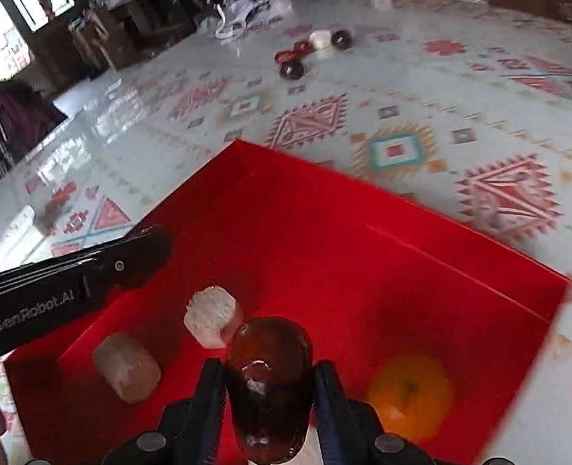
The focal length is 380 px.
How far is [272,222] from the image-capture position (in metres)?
0.25

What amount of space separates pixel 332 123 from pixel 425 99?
0.288 feet

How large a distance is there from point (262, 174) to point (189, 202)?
56mm

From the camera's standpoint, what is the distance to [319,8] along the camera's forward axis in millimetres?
594

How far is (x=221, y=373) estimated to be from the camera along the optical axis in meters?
0.10

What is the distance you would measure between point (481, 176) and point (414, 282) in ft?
0.33

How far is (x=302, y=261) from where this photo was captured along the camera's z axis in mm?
217

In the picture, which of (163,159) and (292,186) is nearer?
(292,186)

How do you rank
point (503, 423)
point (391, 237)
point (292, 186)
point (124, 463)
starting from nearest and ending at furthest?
point (124, 463) < point (503, 423) < point (391, 237) < point (292, 186)

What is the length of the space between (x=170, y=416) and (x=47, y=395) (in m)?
0.18

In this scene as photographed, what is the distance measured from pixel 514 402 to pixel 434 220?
9.4 cm

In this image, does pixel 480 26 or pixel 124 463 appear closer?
pixel 124 463

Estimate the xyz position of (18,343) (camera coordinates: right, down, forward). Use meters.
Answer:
(-0.084, 0.033, 0.094)

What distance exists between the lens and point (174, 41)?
3.41 metres

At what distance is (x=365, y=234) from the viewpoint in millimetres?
217

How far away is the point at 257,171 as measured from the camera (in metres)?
0.28

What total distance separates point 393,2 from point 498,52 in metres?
0.27

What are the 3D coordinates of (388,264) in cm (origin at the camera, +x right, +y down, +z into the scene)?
(5.5, 1.7, 19.9)

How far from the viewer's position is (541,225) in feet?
0.62

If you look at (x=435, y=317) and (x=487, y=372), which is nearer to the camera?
(x=487, y=372)

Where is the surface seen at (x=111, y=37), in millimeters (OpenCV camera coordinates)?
(-1840, -2181, 3441)

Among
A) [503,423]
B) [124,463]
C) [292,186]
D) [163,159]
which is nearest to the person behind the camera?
[124,463]

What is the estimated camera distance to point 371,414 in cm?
8.2
